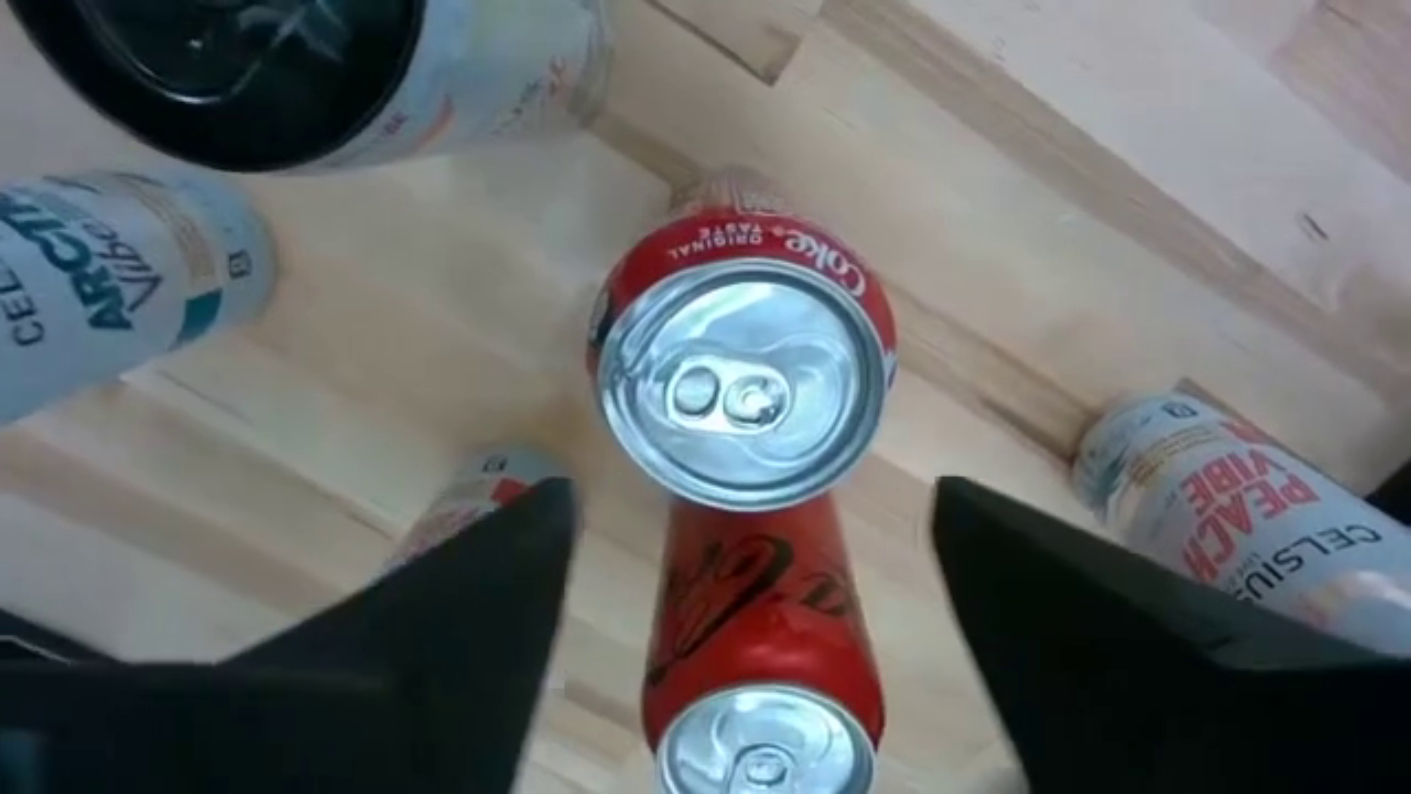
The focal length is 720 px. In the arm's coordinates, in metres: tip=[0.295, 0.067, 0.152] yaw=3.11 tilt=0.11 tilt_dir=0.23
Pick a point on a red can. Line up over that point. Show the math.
Red can: pixel (746, 398)
Going straight down, the gripper lands at: (775, 428)
Error right in the image ≈ -0.006 m
Error up in the image ≈ 0.007 m
Image right, in the arm's axes = (cos(yaw), sin(yaw)) = (cos(3.11), sin(3.11)) = (-1.000, 0.032)
Image up, in the arm's axes = (-sin(yaw), cos(yaw)) = (-0.032, -1.000)
Move = error right · image right + error up · image up = -0.006 · (-1.000, 0.032) + 0.007 · (-0.032, -1.000) = (0.006, -0.007) m
New position = tip + move = (0.295, 0.067) + (0.006, -0.007) = (0.301, 0.060) m
Length of the move = √(0.006² + (-0.007)²) = 0.009 m
Lined up already (within 0.02 m)? 0.009 < 0.02, so yes
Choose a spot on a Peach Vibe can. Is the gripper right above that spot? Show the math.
Peach Vibe can: pixel (1213, 512)
Going straight down, the gripper lands at: (775, 428)
Error right in the image ≈ 0.126 m
Error up in the image ≈ -0.049 m
Image right, in the arm's axes = (cos(yaw), sin(yaw)) = (cos(3.11), sin(3.11)) = (-1.000, 0.032)
Image up, in the arm's axes = (-sin(yaw), cos(yaw)) = (-0.032, -1.000)
Move = error right · image right + error up · image up = 0.126 · (-1.000, 0.032) + (-0.049) · (-0.032, -1.000) = (-0.124, 0.053) m
New position = tip + move = (0.295, 0.067) + (-0.124, 0.053) = (0.171, 0.120) m
Length of the move = √((-0.124)² + 0.053²) = 0.135 m
Lined up (within 0.02 m)? 0.135 ≥ 0.02, so no
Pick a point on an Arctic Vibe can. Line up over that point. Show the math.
Arctic Vibe can: pixel (111, 287)
Going straight down, the gripper lands at: (775, 428)
Error right in the image ≈ -0.173 m
Error up in the image ≈ 0.014 m
Image right, in the arm's axes = (cos(yaw), sin(yaw)) = (cos(3.11), sin(3.11)) = (-1.000, 0.032)
Image up, in the arm's axes = (-sin(yaw), cos(yaw)) = (-0.032, -1.000)
Move = error right · image right + error up · image up = -0.173 · (-1.000, 0.032) + 0.014 · (-0.032, -1.000) = (0.173, -0.020) m
New position = tip + move = (0.295, 0.067) + (0.173, -0.020) = (0.468, 0.047) m
Length of the move = √(0.173² + (-0.020)²) = 0.174 m
Lined up already (within 0.02 m)? 0.174 ≥ 0.02, so no
